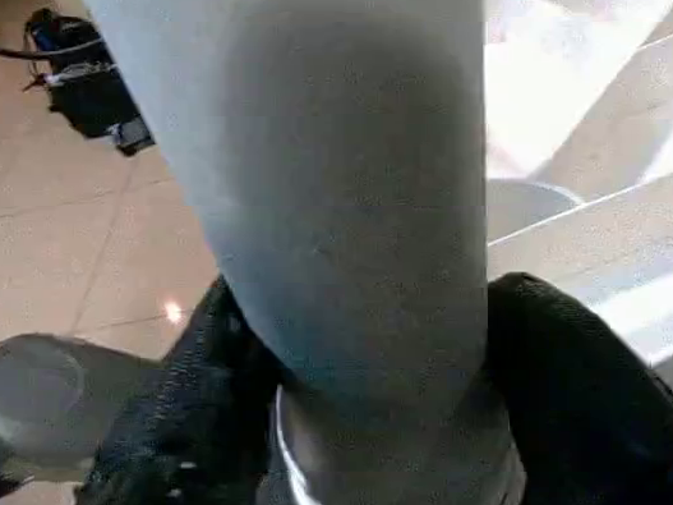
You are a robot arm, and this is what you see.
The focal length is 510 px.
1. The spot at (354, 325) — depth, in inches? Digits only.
2.9
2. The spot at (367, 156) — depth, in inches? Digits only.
2.4
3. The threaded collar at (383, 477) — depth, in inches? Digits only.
3.6
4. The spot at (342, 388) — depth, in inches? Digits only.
3.2
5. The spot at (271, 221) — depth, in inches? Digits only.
2.6
